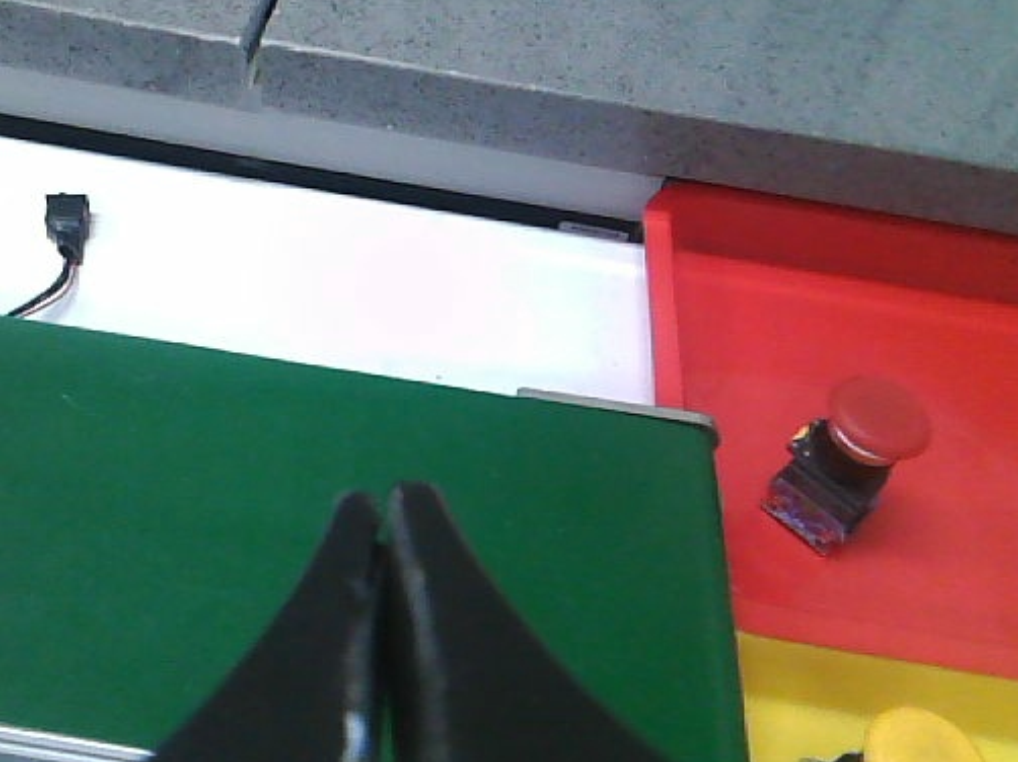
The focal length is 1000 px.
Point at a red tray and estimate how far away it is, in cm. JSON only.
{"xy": [781, 298], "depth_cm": 53.2}
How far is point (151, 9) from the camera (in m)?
0.494
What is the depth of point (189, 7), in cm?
49.9
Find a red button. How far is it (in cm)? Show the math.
Pixel: (881, 424)
Edges: (830, 420), (927, 420)
Apparent size = 927 - 830 = 97 px
True size: about 3.7 cm
Depth = focal length * true size / apparent size = 1000 * 3.7 / 97 = 38.1 cm
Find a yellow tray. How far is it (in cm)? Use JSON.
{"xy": [814, 698], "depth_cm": 38.1}
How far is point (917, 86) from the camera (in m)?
0.512
